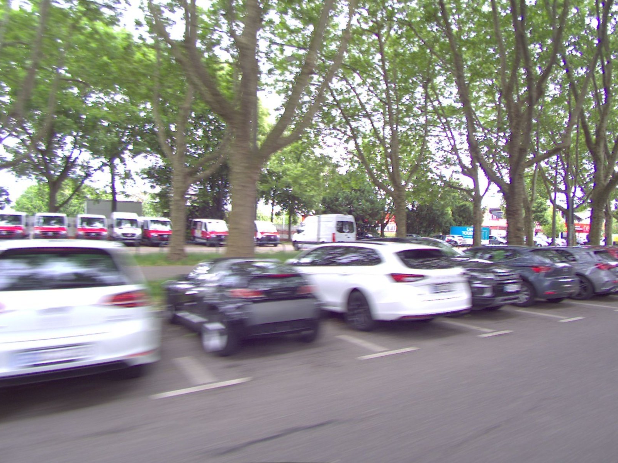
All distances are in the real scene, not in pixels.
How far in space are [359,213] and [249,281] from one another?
138 feet

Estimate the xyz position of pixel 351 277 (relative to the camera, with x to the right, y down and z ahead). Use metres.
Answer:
(0.71, 0.75, 6.50)

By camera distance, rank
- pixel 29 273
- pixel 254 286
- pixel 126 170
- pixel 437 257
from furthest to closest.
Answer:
pixel 126 170, pixel 437 257, pixel 254 286, pixel 29 273

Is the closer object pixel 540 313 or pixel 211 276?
pixel 211 276

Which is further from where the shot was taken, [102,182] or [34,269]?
[102,182]

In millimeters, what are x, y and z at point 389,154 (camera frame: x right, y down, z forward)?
(4769, -4435, 23093)

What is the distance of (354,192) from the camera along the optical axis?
46.2 meters

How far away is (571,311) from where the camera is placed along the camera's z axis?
8.15m

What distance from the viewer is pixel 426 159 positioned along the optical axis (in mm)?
29181

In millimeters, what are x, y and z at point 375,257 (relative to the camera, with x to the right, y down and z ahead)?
(1074, 405, 6260)

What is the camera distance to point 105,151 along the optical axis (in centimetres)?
3063

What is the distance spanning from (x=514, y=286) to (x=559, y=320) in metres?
0.97

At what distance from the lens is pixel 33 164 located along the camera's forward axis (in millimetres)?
36203

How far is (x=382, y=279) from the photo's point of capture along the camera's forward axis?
5.99m

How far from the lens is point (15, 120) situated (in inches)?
502

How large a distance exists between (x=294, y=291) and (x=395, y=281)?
1.68 m

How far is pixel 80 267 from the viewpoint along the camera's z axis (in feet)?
10.9

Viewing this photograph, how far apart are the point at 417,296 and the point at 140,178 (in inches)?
1707

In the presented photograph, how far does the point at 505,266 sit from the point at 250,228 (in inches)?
243

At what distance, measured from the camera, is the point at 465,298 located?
6.55 meters

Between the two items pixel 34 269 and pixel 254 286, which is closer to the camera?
pixel 34 269

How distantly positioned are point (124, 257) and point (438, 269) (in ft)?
14.9

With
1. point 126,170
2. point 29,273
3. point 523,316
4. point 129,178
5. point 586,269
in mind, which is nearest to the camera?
point 29,273
